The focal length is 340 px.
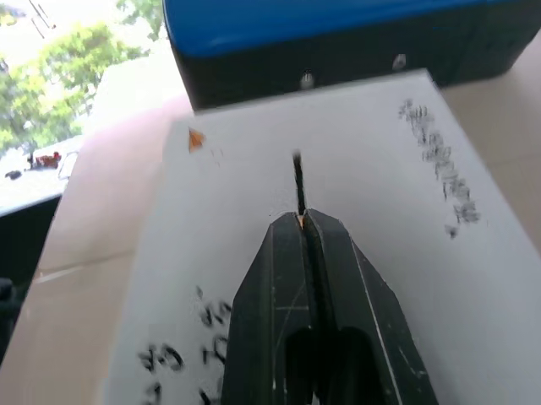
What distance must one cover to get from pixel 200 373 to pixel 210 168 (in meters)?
0.080

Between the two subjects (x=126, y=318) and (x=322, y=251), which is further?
(x=126, y=318)

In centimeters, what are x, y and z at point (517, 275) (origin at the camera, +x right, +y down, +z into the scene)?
(7.1, 2.1, 9.5)

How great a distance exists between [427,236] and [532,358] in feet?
0.132

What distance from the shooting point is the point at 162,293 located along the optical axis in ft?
0.344

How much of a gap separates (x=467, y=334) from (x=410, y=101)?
0.321 ft

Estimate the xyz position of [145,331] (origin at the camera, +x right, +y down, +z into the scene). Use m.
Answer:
(-0.037, 0.038, 0.097)

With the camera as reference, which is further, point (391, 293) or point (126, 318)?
point (126, 318)

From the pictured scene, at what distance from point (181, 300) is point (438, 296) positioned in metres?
0.076

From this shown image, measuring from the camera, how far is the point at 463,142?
0.127m

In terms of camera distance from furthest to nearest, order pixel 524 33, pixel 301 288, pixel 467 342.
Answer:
pixel 524 33 → pixel 467 342 → pixel 301 288

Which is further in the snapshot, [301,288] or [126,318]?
[126,318]

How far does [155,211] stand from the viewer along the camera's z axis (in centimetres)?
13.1

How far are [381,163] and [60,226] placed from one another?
306mm

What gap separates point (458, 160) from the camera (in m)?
0.121

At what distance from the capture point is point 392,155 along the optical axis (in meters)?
0.128

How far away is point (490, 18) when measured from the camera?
0.814 ft

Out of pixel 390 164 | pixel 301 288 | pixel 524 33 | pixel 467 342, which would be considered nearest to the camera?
pixel 301 288

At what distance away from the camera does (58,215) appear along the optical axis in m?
0.321

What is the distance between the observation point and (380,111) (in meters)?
0.144

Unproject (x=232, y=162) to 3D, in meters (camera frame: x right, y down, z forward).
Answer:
(-0.016, -0.017, 0.139)

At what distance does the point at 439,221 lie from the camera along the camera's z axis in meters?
0.109

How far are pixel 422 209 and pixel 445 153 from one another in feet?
0.092
